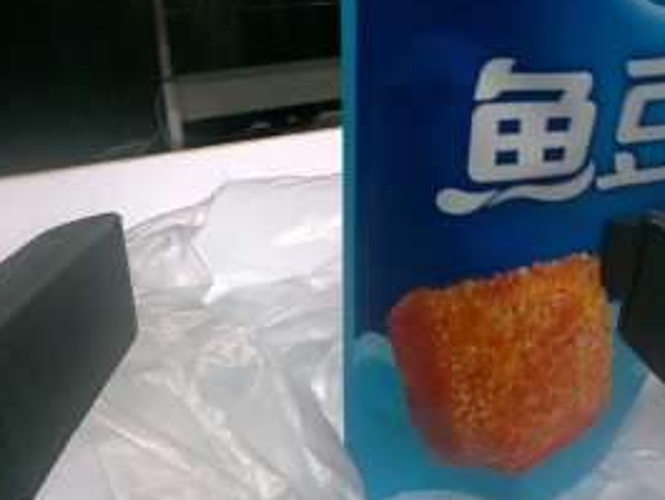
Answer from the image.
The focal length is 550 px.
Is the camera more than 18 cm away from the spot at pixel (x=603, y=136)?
Nope
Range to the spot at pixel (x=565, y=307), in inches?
5.8 in
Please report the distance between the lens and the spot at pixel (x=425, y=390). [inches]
6.1 in
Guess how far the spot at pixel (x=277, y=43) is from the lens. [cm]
185.2 cm
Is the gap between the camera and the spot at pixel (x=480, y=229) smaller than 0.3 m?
Yep
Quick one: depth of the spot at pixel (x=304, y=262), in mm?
297 mm
